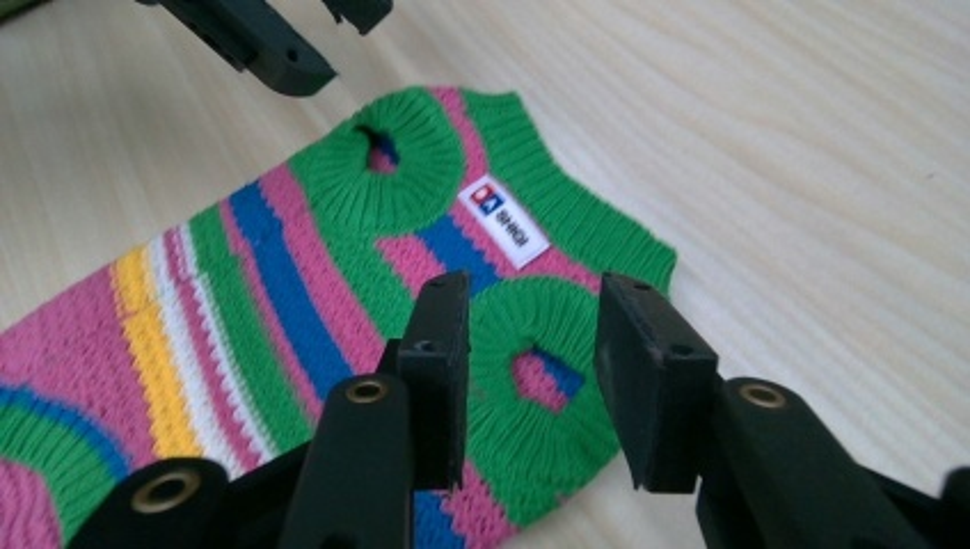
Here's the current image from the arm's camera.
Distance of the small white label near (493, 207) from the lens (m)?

0.180

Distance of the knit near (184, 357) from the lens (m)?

0.175

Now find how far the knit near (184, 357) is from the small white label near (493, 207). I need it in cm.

12.2

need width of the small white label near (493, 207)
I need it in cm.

1.5

